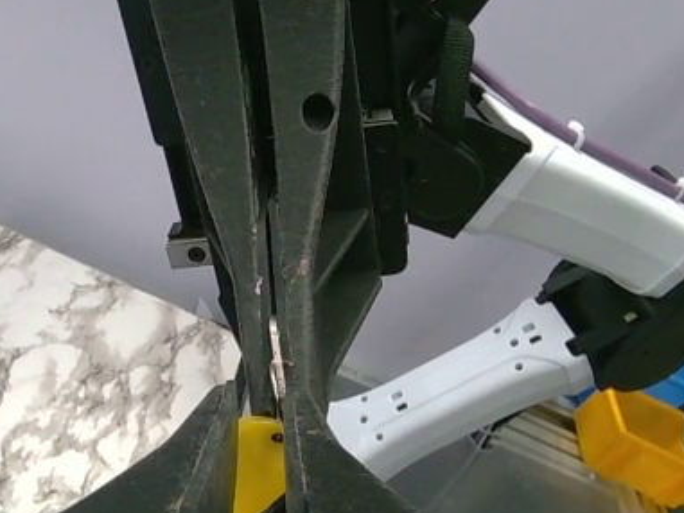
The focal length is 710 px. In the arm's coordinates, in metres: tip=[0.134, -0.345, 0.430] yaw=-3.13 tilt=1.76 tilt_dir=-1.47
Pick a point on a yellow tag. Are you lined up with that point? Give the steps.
Yellow tag: pixel (259, 486)
Where the gripper would land if it went straight down: (248, 424)
Gap right in the picture ≈ 0.009 m
Gap up in the picture ≈ -0.003 m
Picture right, in the arm's axes = (cos(yaw), sin(yaw)) = (cos(-3.13), sin(-3.13)) = (-1.000, -0.012)
Picture up, in the arm's axes = (-sin(yaw), cos(yaw)) = (0.012, -1.000)
Move = gap right × picture right + gap up × picture up = 0.009 × (-1.000, -0.012) + (-0.003) × (0.012, -1.000) = (-0.009, 0.003) m
Goal = tip + move = (0.134, -0.345) + (-0.009, 0.003) = (0.125, -0.342) m
Distance to move = √((-0.009)² + 0.003²) = 0.009 m
Lined up (within 0.02 m)? 0.009 < 0.02, so yes
